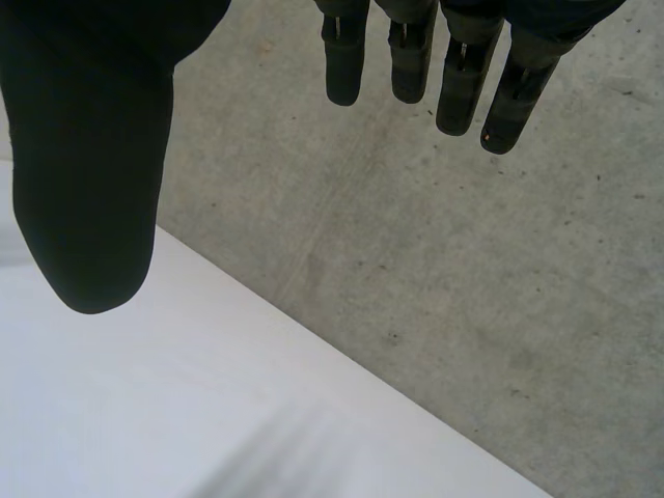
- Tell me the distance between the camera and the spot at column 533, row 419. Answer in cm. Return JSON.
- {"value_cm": 62.5}
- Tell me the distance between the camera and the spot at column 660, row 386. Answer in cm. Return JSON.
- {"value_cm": 57.0}
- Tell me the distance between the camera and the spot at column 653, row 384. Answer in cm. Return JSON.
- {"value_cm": 57.3}
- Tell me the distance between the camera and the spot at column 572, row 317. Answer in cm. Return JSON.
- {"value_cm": 60.3}
